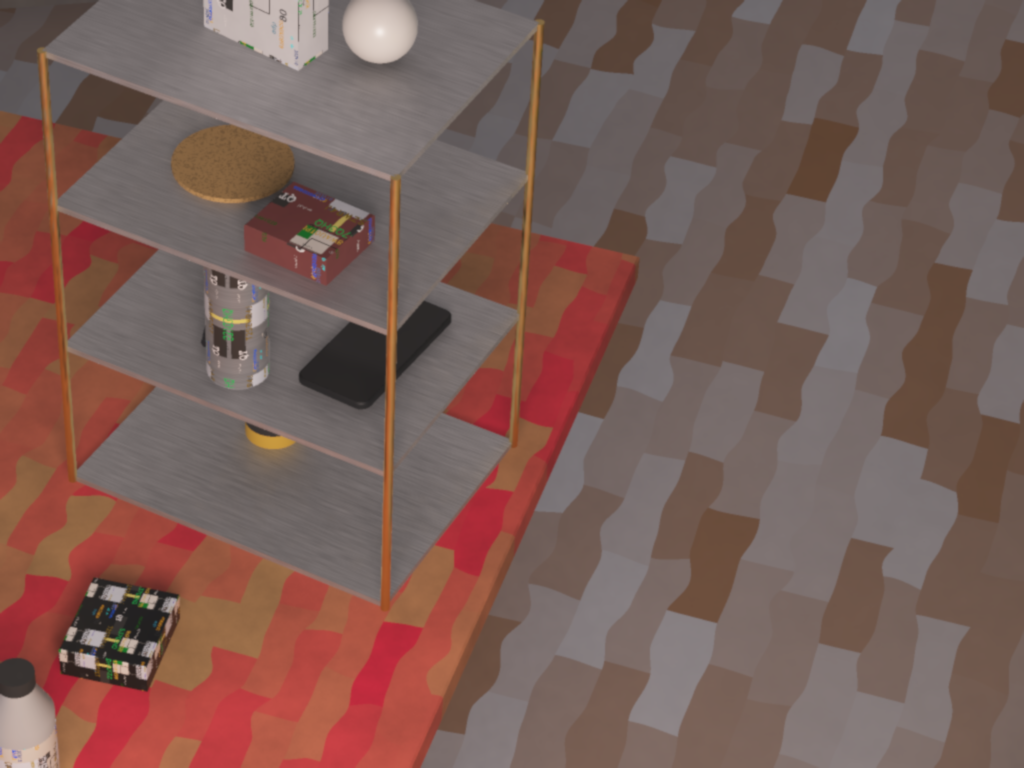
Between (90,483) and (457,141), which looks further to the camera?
(457,141)

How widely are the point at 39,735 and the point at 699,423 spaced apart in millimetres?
1699

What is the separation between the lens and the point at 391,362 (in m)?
2.317

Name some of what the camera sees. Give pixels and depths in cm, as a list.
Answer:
- can [236,331]: 242.0 cm

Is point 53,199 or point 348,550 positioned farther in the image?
point 348,550

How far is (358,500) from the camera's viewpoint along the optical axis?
2594 millimetres

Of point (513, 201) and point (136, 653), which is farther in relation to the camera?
point (513, 201)

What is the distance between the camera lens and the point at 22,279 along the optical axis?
2808 mm

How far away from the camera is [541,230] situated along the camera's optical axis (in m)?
4.115

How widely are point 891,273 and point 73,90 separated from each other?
121.8 centimetres

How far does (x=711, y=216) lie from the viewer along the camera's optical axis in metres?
4.156

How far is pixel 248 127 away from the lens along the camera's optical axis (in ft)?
7.360

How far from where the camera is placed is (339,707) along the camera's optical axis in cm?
241.8

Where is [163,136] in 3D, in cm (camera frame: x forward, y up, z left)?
(247.6, 20.7, 29.2)

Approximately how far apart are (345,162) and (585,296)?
0.647m

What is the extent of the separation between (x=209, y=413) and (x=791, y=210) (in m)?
1.669

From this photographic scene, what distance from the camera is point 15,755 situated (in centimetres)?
226.0

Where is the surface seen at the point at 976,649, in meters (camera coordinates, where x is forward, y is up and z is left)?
(3.548, -0.319, -0.558)
